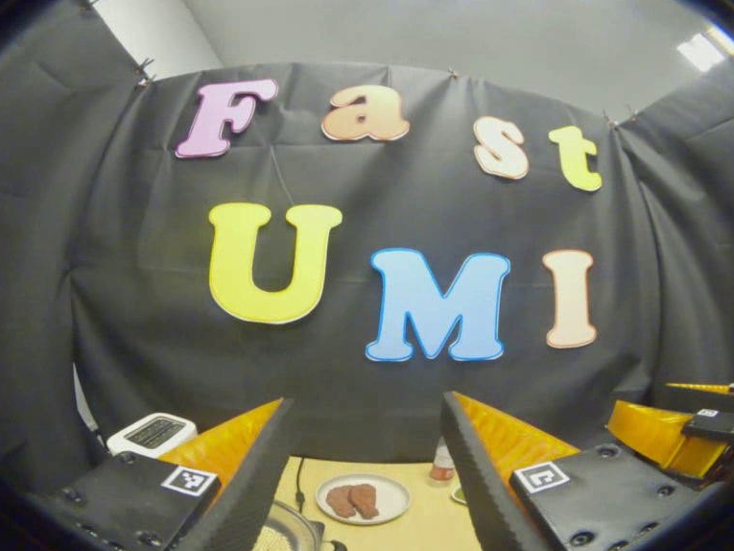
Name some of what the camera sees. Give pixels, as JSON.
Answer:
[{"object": "pale grey wall", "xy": [371, 3]}]

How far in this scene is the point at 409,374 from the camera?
0.753 metres

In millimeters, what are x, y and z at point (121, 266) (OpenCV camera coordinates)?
(-742, -24, 706)

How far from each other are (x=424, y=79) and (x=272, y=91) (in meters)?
0.539

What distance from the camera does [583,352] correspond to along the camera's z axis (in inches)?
29.69

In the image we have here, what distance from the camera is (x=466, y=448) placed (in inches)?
3.74

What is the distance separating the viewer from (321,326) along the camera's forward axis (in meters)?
0.752

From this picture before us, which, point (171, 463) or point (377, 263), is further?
point (377, 263)

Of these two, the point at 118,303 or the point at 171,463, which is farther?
the point at 118,303

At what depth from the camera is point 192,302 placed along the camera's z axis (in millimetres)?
727

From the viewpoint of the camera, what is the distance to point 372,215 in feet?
2.559

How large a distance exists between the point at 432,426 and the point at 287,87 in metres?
1.287

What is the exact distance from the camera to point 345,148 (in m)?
0.798

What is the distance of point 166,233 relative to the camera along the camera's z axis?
73.1 cm

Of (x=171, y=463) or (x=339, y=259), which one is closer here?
(x=171, y=463)

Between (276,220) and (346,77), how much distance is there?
2.123ft

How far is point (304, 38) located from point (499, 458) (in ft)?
7.997

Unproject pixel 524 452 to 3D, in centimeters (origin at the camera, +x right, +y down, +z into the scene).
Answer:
(5.7, 7.3, 8.2)
